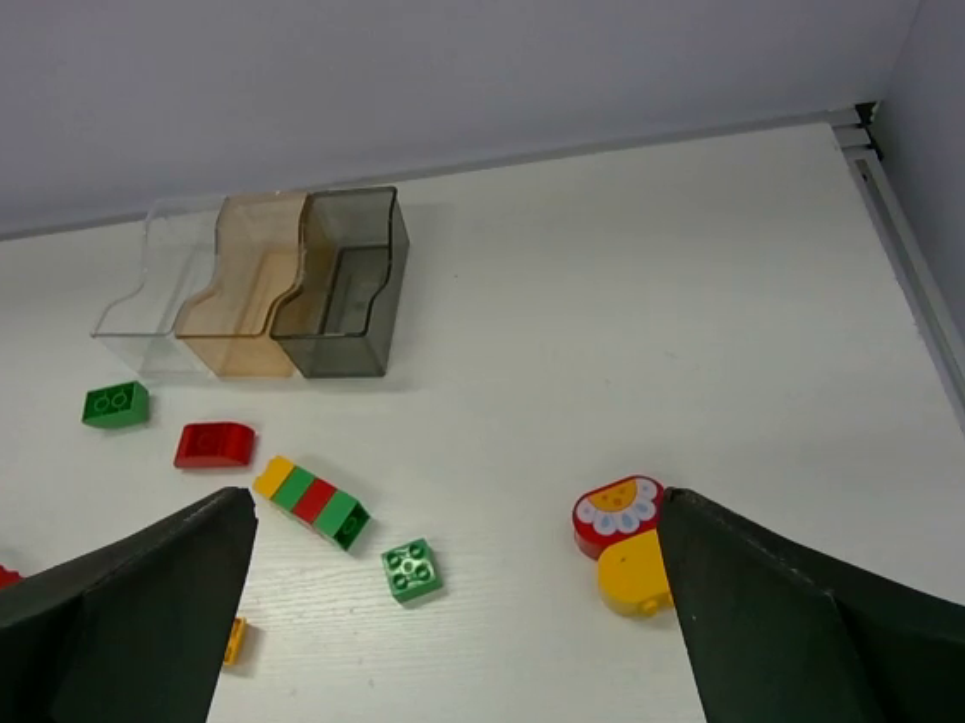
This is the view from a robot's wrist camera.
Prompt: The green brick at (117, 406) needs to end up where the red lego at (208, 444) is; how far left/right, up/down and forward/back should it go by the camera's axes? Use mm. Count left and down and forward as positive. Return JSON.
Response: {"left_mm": -90, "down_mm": 30, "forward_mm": -35}

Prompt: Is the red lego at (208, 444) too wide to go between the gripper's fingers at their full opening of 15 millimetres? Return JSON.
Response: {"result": true}

